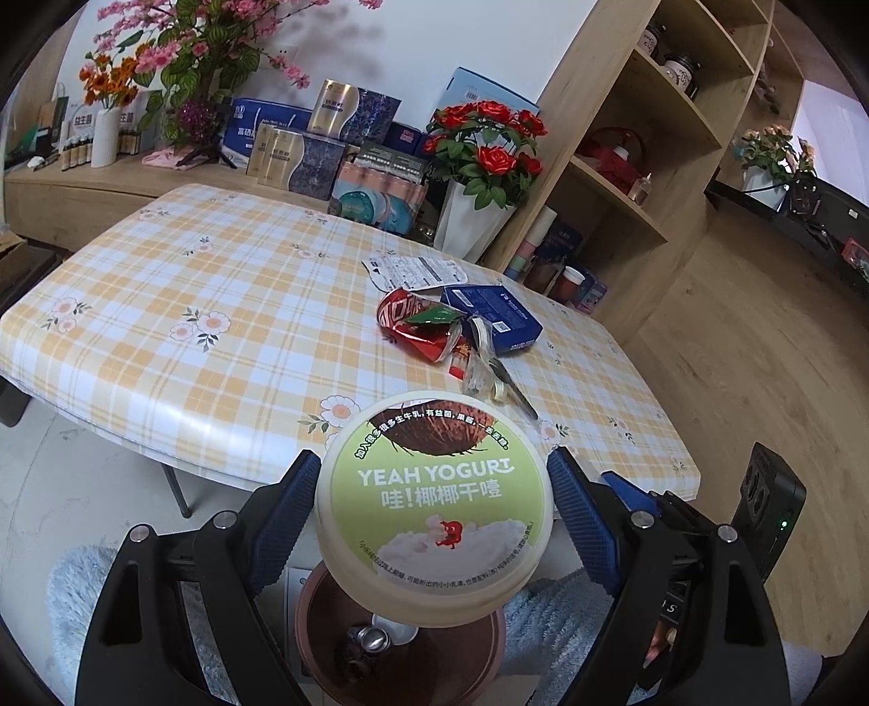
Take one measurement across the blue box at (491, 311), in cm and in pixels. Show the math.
Physical size ≈ 14.0 cm
Edges: (463, 285), (527, 346)
Apparent size = √((527 − 463)² + (346 − 285)²) = 88 px
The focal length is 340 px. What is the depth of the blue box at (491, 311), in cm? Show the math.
Depth = focal length × physical size / apparent size = 340 × 14.0 / 88 = 54.1 cm
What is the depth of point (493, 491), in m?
0.104
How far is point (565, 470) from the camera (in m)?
0.098
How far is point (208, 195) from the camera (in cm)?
51.0
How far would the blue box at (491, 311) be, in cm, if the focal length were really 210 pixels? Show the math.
Depth = focal length × physical size / apparent size = 210 × 14.0 / 88 = 33.4 cm
